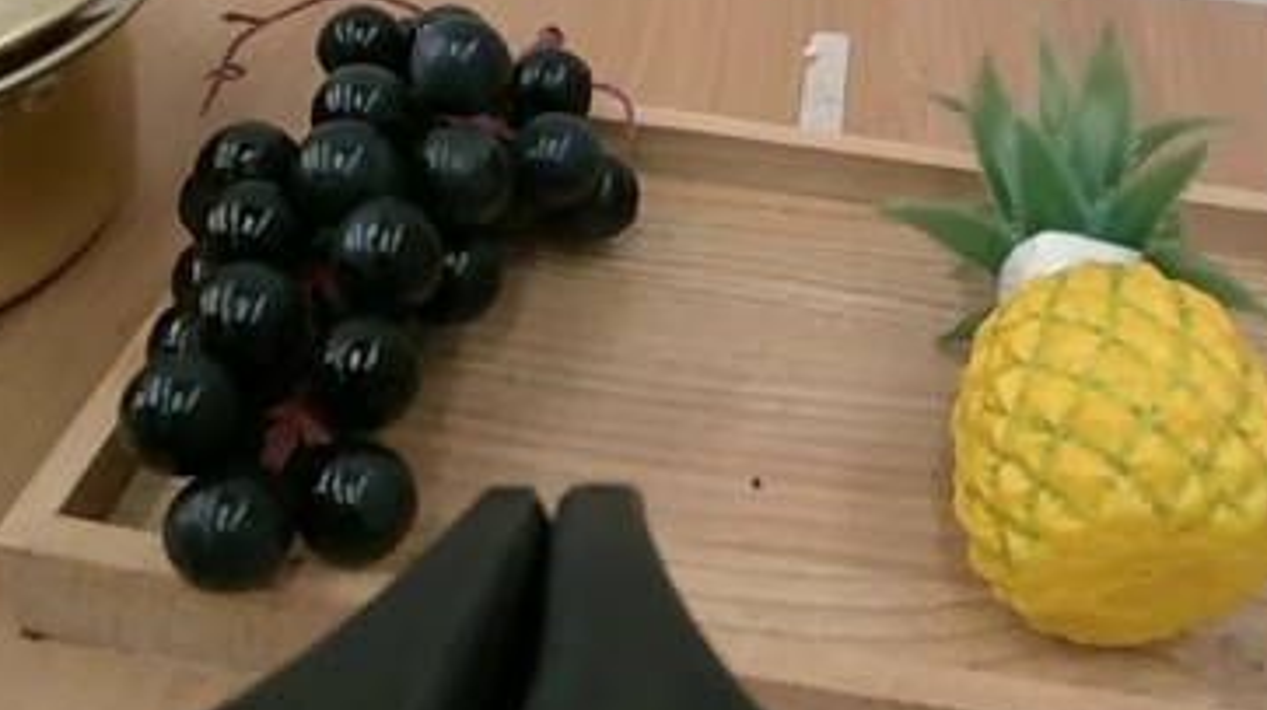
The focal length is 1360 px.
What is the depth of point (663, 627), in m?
0.089
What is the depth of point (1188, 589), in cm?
22.0
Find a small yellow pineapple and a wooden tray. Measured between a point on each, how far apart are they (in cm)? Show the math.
Small yellow pineapple: pixel (1128, 463), depth ≈ 21.3 cm
Wooden tray: pixel (740, 361), depth ≈ 30.0 cm
Offset across the image ≈ 6.0 cm
Depth offset = 30.0 − 21.3 = 8.7 cm
Straight-line distance = √(offset across the image² + depth offset²) = √(6.0² + 8.7²) = 10.6 cm
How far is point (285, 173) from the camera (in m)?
0.265
